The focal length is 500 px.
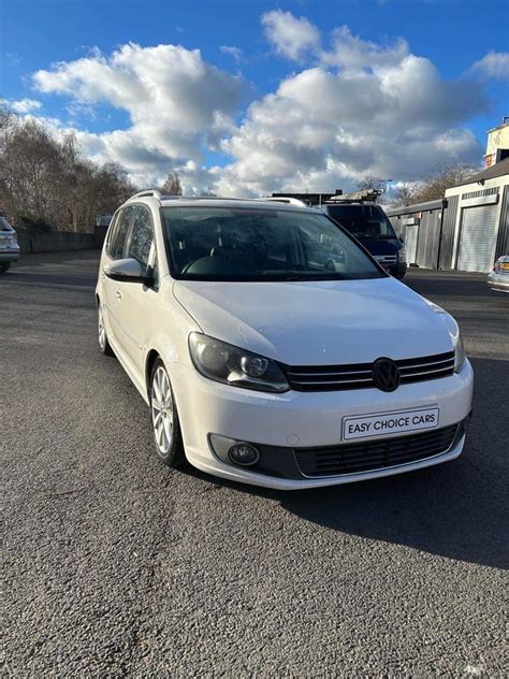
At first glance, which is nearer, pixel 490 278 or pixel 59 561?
pixel 59 561

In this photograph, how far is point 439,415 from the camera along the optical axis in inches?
109

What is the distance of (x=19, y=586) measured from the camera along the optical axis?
7.14 ft

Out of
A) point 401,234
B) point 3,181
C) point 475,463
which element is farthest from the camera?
point 3,181

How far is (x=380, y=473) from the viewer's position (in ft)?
8.75

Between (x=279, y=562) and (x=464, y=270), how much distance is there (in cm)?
2476

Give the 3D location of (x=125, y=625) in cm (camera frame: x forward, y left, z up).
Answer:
(198, 51, -113)

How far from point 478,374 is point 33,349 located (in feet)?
18.1

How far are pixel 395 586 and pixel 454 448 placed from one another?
3.27ft

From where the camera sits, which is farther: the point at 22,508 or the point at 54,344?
the point at 54,344

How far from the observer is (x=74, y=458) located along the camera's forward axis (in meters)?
3.43

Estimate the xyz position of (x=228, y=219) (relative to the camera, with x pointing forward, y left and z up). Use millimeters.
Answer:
(4078, 214, 976)

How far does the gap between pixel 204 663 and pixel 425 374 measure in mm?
1777

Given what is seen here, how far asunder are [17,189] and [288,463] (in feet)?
158

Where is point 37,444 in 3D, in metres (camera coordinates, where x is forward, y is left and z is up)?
(3.62, 1.58, -0.76)

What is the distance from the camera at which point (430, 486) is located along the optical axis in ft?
10.1

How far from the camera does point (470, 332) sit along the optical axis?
788 cm

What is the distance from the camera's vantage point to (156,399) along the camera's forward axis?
130 inches

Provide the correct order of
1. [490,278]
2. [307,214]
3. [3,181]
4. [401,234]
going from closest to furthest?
[307,214] → [490,278] → [401,234] → [3,181]

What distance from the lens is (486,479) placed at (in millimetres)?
3182

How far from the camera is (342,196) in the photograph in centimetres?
1609

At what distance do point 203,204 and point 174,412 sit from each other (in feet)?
6.80

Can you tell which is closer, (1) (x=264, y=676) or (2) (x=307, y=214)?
(1) (x=264, y=676)
